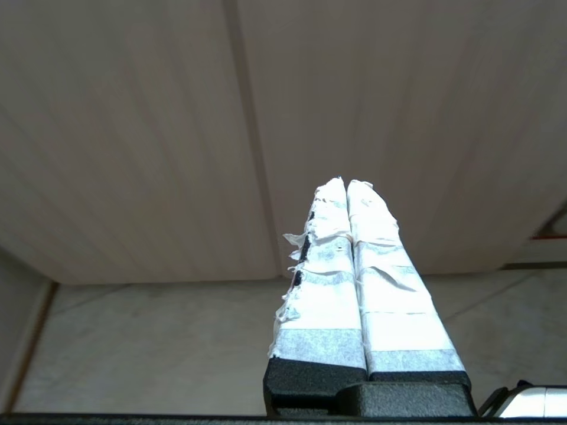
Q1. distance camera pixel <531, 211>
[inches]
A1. Estimated at 20.4 inches.

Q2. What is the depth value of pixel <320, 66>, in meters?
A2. Its depth is about 0.328 meters.

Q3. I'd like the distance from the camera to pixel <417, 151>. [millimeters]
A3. Pixel <417, 151> sits about 418 millimeters away.

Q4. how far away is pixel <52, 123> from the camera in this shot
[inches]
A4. Somewhere near 15.5 inches.

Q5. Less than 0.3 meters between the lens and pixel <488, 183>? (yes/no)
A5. No

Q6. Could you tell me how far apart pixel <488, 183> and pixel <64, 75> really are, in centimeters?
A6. Looks like 46.8 centimeters.

